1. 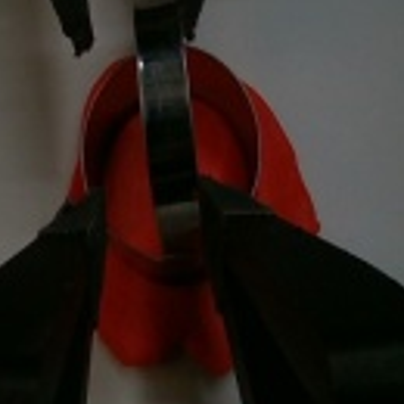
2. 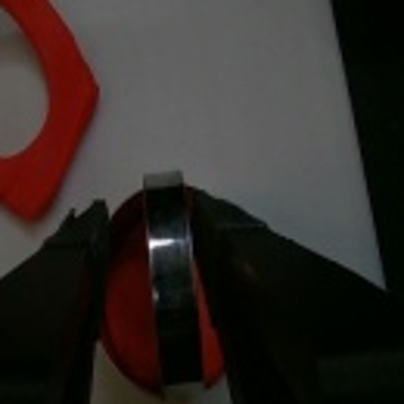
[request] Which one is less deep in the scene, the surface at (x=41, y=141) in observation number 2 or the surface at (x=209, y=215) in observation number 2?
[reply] The surface at (x=209, y=215) in observation number 2
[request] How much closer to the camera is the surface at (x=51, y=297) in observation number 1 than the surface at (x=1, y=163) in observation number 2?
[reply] 4.2 inches
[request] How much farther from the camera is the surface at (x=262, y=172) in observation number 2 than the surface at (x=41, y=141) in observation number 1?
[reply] 1.2 inches
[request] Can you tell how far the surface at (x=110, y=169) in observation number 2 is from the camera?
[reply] 8.2 inches
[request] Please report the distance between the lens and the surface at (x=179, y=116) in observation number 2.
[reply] 8.5 inches
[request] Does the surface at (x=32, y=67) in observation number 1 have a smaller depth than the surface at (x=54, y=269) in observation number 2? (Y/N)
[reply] N
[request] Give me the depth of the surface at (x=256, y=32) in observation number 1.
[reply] 7.9 inches
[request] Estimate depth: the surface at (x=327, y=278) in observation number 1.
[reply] 3.8 inches
